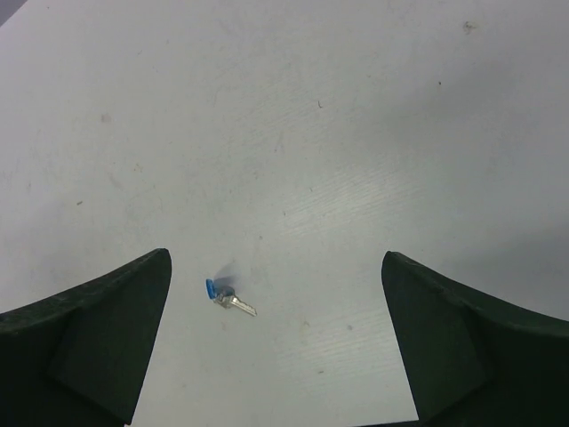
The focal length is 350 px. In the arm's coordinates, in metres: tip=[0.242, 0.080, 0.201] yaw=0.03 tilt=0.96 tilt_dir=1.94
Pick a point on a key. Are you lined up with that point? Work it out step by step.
Key: at (238, 305)
Going straight down, the gripper lands at: (370, 234)
Error right in the image ≈ -0.146 m
Error up in the image ≈ -0.083 m
Image right, in the arm's axes = (cos(yaw), sin(yaw)) = (cos(0.03), sin(0.03)) = (1.000, 0.030)
Image up, in the arm's axes = (-sin(yaw), cos(yaw)) = (-0.030, 1.000)
Move = error right * image right + error up * image up = -0.146 * (1.000, 0.030) + (-0.083) * (-0.030, 1.000) = (-0.144, -0.087) m
New position = tip + move = (0.242, 0.080) + (-0.144, -0.087) = (0.098, -0.007) m
Distance to move = sqrt((-0.144)^2 + (-0.087)^2) = 0.168 m
Lined up (within 0.02 m)? 0.168 >= 0.02, so no
